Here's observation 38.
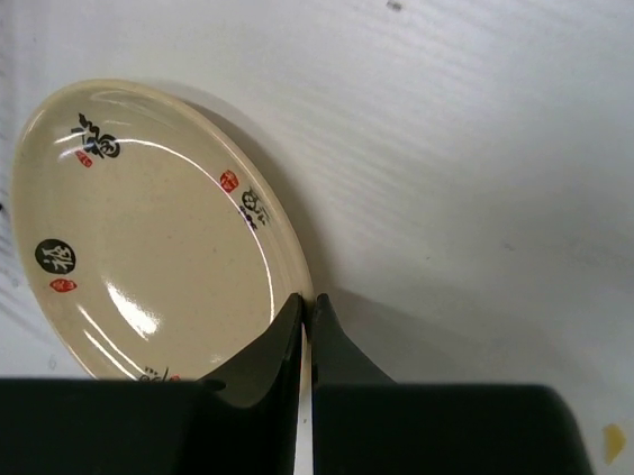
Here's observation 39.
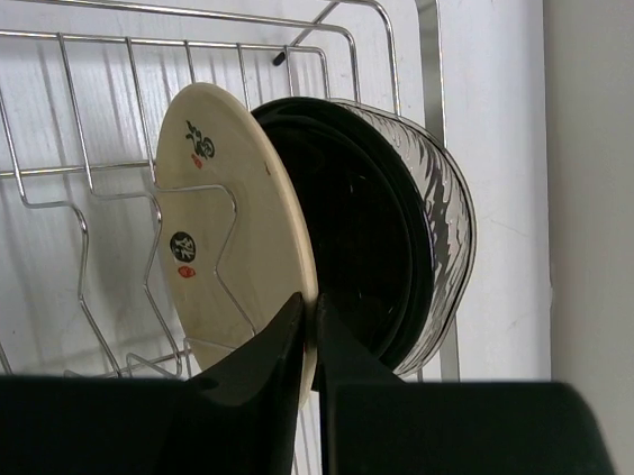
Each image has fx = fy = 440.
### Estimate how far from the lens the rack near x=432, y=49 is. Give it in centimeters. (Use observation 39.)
22.7 centimetres

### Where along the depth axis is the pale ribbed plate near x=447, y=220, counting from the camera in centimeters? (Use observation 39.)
18.0 centimetres

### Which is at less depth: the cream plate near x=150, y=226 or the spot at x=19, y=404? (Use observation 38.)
the spot at x=19, y=404

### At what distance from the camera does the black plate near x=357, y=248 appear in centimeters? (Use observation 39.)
19.4 centimetres

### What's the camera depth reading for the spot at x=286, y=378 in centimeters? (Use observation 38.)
7.8 centimetres

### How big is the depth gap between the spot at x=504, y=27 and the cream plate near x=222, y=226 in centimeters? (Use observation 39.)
23.1 centimetres

